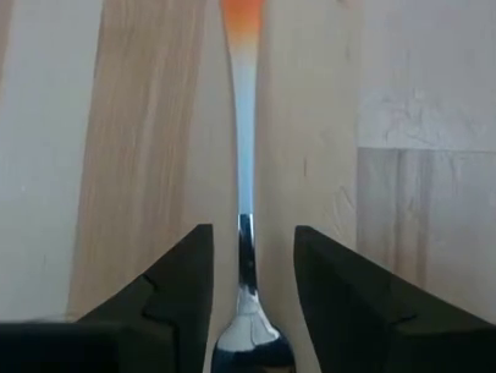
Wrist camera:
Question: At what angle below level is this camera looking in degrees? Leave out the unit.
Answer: 82

